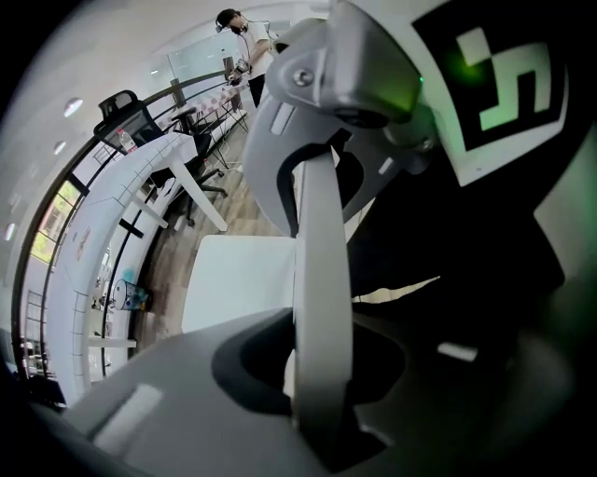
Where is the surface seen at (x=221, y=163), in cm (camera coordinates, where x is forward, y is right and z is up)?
(140.8, -94.3, 88.3)

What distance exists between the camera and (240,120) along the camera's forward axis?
79.74 inches

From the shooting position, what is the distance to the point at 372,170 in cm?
7.6

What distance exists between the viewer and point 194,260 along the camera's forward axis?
900mm

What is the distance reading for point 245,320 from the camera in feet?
0.24

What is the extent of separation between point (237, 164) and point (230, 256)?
1.37 metres

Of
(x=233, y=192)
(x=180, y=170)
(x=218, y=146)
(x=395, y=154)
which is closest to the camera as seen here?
(x=395, y=154)

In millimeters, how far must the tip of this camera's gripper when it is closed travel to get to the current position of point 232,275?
419

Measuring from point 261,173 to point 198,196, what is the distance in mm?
846

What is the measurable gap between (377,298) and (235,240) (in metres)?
0.90

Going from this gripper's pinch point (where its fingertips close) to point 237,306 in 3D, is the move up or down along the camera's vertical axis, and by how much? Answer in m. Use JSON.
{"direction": "down", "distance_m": 0.165}

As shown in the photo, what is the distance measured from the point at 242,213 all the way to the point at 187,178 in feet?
1.74

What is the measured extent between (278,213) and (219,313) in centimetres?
46.2

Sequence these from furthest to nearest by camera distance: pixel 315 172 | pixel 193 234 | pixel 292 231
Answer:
pixel 193 234, pixel 292 231, pixel 315 172

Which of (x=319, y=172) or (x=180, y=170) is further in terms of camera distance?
(x=180, y=170)

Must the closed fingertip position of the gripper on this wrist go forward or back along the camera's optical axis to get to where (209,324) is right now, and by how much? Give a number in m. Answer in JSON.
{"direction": "forward", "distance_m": 0.256}

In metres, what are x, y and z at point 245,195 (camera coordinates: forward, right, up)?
(1.171, -0.497, 0.386)

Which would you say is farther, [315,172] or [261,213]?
[261,213]

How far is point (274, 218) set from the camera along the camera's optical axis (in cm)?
10.3

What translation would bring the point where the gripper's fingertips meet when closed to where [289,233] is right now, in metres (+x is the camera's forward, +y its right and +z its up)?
(0.011, -0.019, 0.058)

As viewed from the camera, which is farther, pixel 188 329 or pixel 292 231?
pixel 188 329

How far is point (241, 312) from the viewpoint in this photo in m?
0.39

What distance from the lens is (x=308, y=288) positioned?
0.06 m

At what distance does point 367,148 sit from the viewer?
63mm

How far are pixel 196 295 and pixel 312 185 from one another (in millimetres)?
544

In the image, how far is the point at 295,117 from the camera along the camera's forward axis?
0.05 metres

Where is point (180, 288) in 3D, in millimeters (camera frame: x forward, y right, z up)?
(803, -879, -362)
